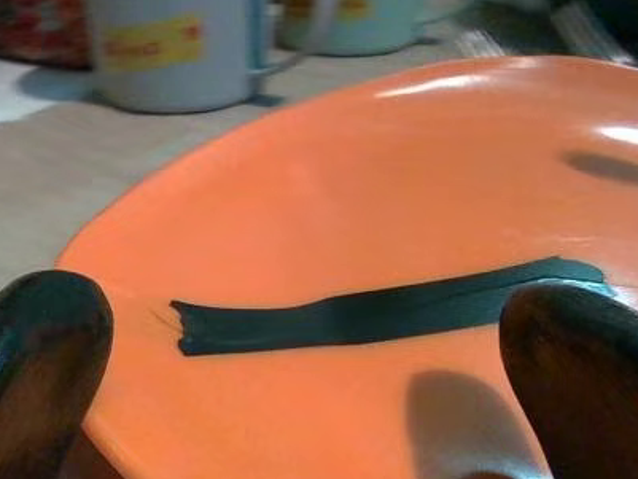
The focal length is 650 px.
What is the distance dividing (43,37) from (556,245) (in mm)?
277

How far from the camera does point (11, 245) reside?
17.5cm

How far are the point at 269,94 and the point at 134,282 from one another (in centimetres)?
16.8

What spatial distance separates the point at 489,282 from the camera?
148mm

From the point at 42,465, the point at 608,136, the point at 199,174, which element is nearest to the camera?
the point at 42,465

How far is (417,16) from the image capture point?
1.128 feet

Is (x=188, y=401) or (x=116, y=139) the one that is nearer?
(x=188, y=401)

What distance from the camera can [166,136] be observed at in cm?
24.6

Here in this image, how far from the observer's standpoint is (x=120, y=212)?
0.485ft

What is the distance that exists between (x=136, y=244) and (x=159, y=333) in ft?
0.09

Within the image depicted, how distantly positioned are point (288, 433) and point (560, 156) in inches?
5.29

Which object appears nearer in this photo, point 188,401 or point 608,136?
point 188,401

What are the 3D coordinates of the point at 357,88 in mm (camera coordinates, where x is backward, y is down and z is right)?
(-221, -51, 13)

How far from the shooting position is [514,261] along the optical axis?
0.512 ft

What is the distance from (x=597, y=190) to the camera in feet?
0.61

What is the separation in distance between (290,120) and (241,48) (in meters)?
0.07

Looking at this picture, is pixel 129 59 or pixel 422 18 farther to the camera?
pixel 422 18

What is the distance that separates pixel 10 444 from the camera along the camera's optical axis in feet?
0.22

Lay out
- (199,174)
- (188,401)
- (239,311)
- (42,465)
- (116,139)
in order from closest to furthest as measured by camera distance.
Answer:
(42,465) → (188,401) → (239,311) → (199,174) → (116,139)

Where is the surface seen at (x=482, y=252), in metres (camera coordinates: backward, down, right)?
(-0.159, 0.003, 0.039)

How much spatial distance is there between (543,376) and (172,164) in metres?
0.11

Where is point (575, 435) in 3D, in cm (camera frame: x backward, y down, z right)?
(-8.6, 2.5, 3.3)

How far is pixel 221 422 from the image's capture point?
10.6cm
